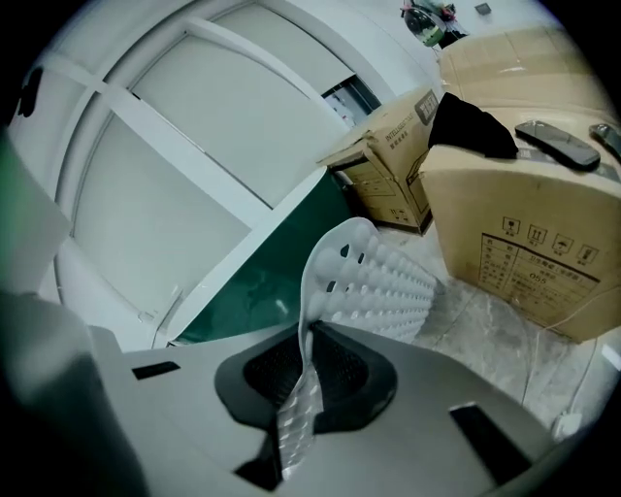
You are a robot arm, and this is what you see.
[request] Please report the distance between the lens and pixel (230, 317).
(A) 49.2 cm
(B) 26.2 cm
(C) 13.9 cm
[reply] (A)
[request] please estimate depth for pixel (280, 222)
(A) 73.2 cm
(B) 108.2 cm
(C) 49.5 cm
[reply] (C)
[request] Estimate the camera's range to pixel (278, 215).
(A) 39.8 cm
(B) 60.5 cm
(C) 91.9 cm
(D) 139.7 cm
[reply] (C)
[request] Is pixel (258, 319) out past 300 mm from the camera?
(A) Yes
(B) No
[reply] (A)
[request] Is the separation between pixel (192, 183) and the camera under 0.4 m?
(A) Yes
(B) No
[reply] (B)
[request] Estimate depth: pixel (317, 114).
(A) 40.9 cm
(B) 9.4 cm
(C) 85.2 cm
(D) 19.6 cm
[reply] (C)
